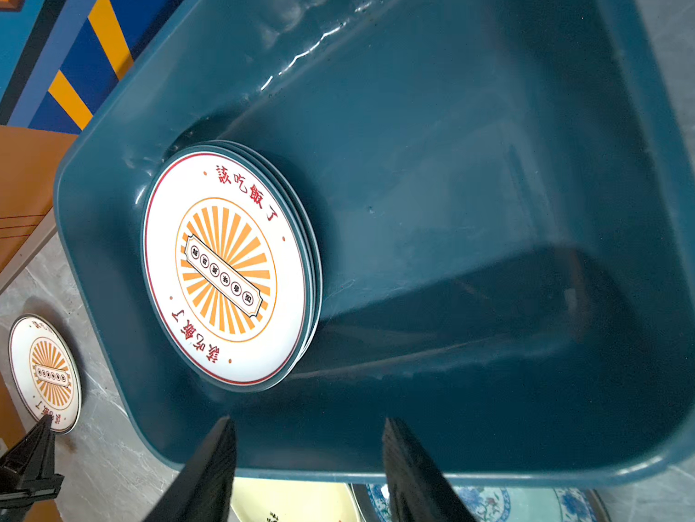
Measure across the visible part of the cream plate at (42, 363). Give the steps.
Physical size ≈ 18.8 cm
Edge pixels: (21, 316), (68, 430)
Apparent size = √((68 - 21)² + (430 - 316)²) = 123 px
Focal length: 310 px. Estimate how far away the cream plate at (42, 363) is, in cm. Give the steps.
Distance from the camera = focal length × physical size / apparent size = 310 × 18.8 / 123 = 47.4 cm
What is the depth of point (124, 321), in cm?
28.2
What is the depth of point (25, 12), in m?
0.207
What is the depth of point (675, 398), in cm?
10.4
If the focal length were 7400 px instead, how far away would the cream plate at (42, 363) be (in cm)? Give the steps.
Distance from the camera = focal length × physical size / apparent size = 7400 × 18.8 / 123 = 1131.1 cm
